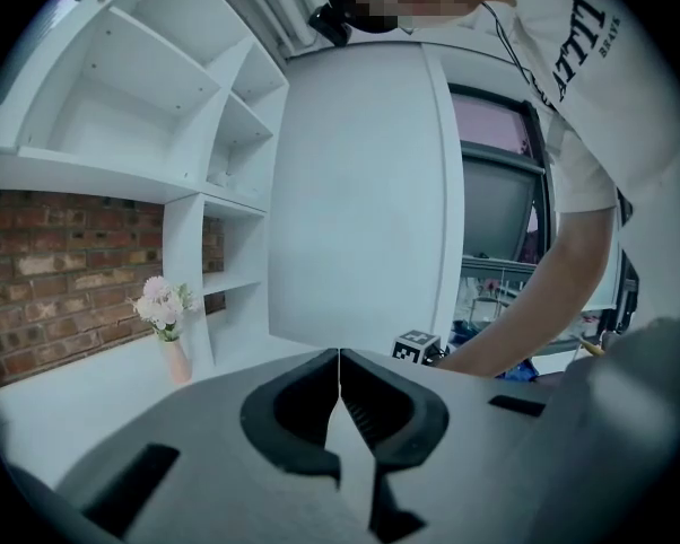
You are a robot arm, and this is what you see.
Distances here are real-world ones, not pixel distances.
[request] Based on this photo, what's the distance between the point at column 223, row 147 and the point at column 494, row 300?
[reply] roughly 81.7 inches
[request] How far does the camera sit from the point at column 246, row 365?
[reply] Approximately 18.3 inches.
[request] distance camera the point at column 451, row 175
[reply] Approximately 27.7 inches.
[request] Distance of the point at column 349, row 124 from the lens?
[reply] That's 30.3 inches.
[request] Camera-wise, the point at column 223, row 147 or the point at column 494, row 300, which is closer?
[reply] Looks like the point at column 223, row 147.
